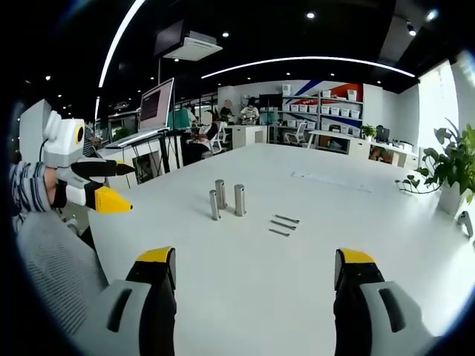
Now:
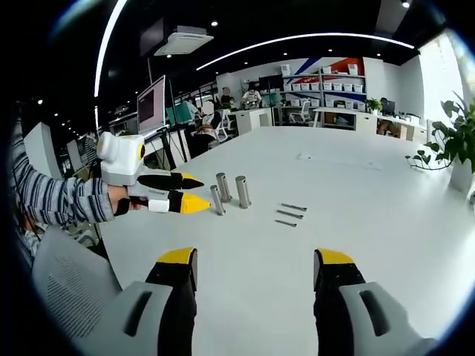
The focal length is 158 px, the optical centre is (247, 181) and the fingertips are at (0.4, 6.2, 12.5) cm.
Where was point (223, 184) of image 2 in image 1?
[220, 191]
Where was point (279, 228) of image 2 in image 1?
[272, 236]
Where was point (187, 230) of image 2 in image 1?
[180, 231]
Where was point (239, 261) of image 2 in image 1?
[233, 263]
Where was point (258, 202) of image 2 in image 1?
[253, 212]
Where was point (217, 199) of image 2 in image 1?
[214, 204]
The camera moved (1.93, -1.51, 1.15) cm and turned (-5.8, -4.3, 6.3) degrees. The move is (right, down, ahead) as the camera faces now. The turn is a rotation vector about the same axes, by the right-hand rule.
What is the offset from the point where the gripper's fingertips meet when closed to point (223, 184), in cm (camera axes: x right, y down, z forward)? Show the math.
In image 1: (220, 191)
Lens distortion: small
With the camera's turn undone = (220, 191) rotated by (5.8, 4.3, -6.3) degrees = (232, 177)
Disparity in x = 232 − 223 = 9 px, too small to triangulate
Estimated depth ≈ 32.5 cm
Right of the camera = (x − centre x) × depth / focal length = (223 − 247) × 32.5 / 158 = -4.9 cm
Down from the camera = (y − centre y) × depth / focal length = (184 − 181) × 32.5 / 158 = 0.6 cm
From the fingertips = (right, down, depth) − fingertips = (-4.9, 0.6, 32.5) − (0.4, 6.2, 12.5) = (-5.3, -5.6, 20.0) cm
If I closed now, would that point be between the fingertips? no
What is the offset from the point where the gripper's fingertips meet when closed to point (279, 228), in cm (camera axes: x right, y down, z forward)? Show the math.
In image 1: (272, 236)
Lens distortion: too large to triangulate
Estimated depth ≈ 25.2 cm
Right of the camera ≈ 5.3 cm
Down from the camera ≈ 7.8 cm
From the fingertips = (right, down, depth) − fingertips = (5.3, 7.8, 25.2) − (0.4, 6.2, 12.5) = (4.9, 1.6, 12.7) cm
If I closed now, would that point be between the fingertips? no
